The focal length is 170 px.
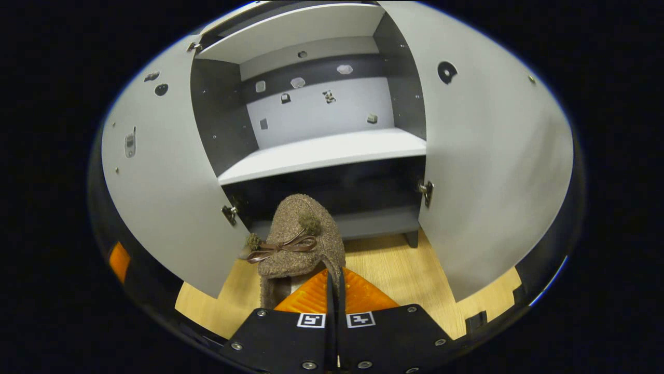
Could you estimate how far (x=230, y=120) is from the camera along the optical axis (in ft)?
1.289

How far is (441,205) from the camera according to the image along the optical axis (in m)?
0.249

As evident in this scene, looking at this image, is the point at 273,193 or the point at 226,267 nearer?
the point at 226,267

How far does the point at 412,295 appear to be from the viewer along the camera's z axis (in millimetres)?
301

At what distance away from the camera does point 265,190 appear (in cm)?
55.4

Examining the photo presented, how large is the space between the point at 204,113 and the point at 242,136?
19.0cm

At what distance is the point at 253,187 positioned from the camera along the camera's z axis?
48.5cm

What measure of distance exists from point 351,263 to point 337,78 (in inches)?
25.99

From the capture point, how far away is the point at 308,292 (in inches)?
3.86

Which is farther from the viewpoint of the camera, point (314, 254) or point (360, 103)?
point (360, 103)

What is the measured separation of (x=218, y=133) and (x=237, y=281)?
52.2 centimetres

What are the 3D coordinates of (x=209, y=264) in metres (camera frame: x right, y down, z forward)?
(-0.255, 0.172, 0.239)

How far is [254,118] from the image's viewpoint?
503 mm

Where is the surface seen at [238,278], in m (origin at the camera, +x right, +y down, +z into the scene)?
(-0.317, 0.333, 0.418)

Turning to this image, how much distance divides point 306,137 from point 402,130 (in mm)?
322

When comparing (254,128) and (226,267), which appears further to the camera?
(254,128)

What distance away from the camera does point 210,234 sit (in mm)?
269

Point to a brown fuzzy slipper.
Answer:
(298, 244)
